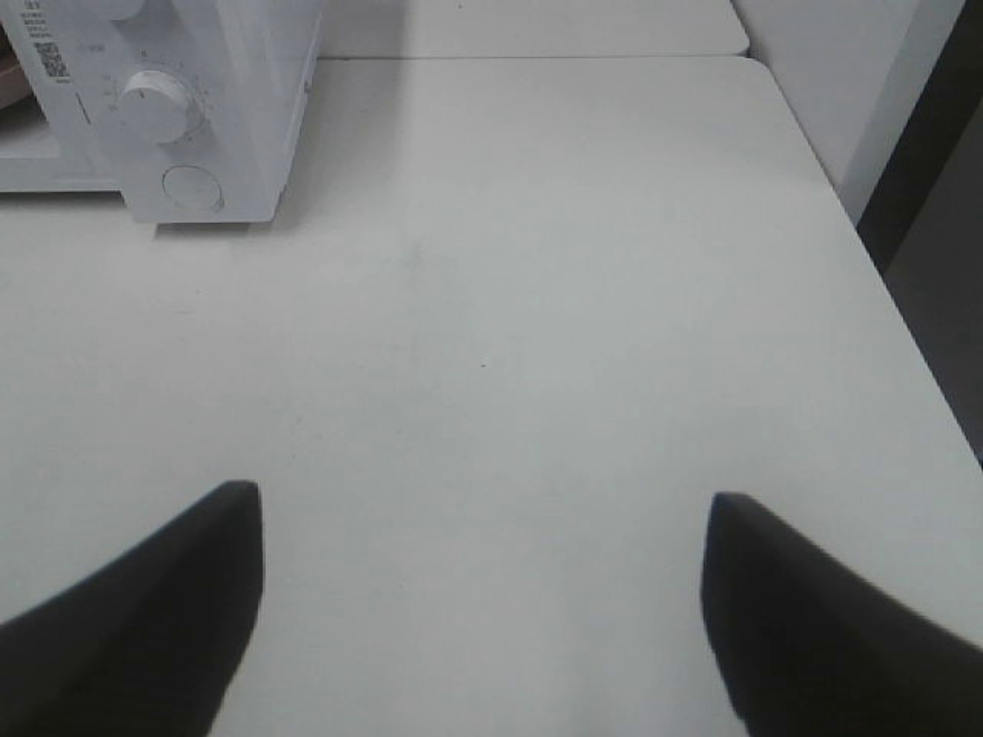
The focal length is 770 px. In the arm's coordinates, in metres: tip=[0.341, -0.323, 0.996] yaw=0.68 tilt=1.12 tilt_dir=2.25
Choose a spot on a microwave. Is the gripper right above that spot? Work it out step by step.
Microwave: pixel (185, 92)
Going straight down, the gripper lands: below the image
Gap right in the image ≈ -0.161 m
Gap up in the image ≈ 0.336 m
Image right, in the arm's axes = (cos(yaw), sin(yaw)) = (cos(0.68), sin(0.68)) = (0.778, 0.629)
Image up, in the arm's axes = (-sin(yaw), cos(yaw)) = (-0.629, 0.778)
Move = gap right * image right + gap up * image up = -0.161 * (0.778, 0.629) + 0.336 * (-0.629, 0.778) = (-0.337, 0.160) m
Goal = tip + move = (0.341, -0.323) + (-0.337, 0.160) = (0.004, -0.163) m
Distance to move = sqrt((-0.337)^2 + 0.160^2) = 0.373 m
Lined up (within 0.02 m)? 0.373 >= 0.02, so no
